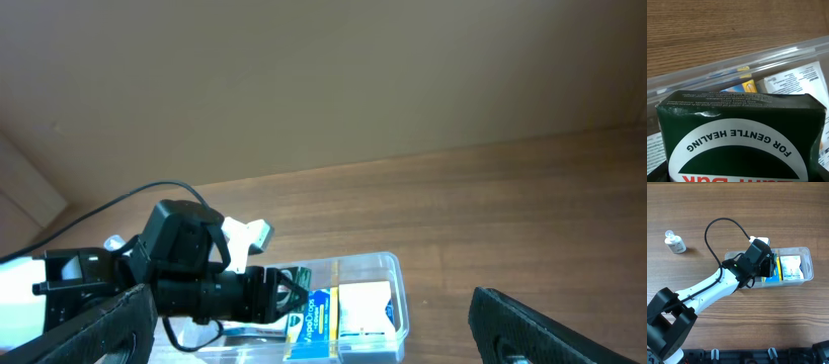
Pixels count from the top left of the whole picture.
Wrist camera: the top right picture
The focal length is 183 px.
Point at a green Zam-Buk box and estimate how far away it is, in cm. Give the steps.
Pixel: (741, 138)
Edge pixels: (664, 145), (818, 145)
Apparent size = 818 - 664 = 154 px
Actual size ≈ 5.7 cm
Distance = focal length * actual size / apparent size = 183 * 5.7 / 154 = 6.8 cm
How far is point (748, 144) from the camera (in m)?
0.07
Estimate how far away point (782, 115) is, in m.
0.06
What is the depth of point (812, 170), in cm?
6.9
